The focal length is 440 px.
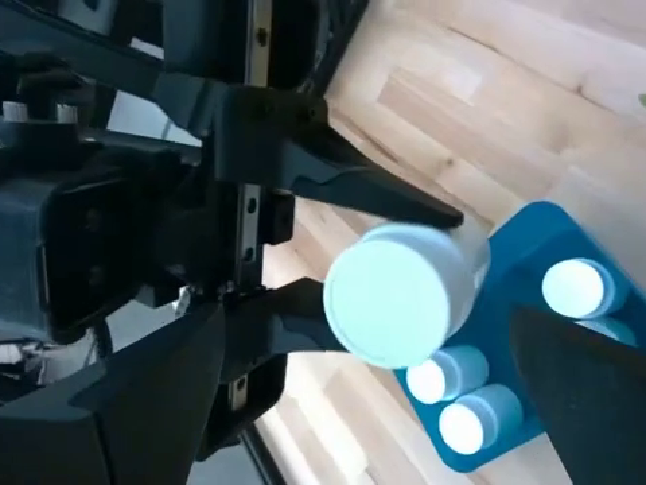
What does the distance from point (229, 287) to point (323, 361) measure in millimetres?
367

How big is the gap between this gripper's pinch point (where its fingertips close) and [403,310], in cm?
0.9

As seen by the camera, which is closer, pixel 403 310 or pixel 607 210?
pixel 403 310

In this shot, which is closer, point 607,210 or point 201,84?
point 201,84

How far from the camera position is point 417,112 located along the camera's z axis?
1.448 feet

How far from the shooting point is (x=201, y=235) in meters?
0.16

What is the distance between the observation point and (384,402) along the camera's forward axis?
1.477 feet

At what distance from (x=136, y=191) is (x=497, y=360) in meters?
0.33

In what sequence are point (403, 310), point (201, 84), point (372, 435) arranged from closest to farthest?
point (403, 310) < point (201, 84) < point (372, 435)

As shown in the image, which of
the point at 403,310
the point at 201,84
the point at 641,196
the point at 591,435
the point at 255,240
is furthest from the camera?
the point at 641,196

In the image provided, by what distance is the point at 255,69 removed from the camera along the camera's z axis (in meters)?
0.15

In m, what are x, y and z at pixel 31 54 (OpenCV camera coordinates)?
(-0.135, -0.087, 0.202)

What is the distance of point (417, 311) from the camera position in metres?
0.11

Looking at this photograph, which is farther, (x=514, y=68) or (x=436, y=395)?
(x=514, y=68)

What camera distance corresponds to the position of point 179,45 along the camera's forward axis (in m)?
0.13

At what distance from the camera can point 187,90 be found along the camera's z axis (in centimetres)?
14.6

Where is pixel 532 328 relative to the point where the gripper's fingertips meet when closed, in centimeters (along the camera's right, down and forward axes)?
(3.4, -0.2, -1.5)

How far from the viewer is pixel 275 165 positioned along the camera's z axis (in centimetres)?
13.7

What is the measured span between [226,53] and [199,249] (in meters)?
0.07

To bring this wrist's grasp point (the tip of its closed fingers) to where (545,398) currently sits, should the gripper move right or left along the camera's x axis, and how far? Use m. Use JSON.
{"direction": "right", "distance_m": 0.035}

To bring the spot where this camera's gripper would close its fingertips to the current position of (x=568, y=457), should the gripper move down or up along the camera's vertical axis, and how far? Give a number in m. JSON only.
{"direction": "down", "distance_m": 0.022}

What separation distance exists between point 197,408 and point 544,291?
25.4cm

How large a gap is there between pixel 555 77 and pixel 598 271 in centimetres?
17.6

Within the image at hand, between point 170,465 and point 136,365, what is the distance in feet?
0.07

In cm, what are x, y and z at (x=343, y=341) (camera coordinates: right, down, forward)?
(0.6, 2.8, 12.1)

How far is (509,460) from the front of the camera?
1.171ft

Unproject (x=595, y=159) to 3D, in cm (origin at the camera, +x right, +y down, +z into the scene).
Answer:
(20.6, -6.3, 32.5)
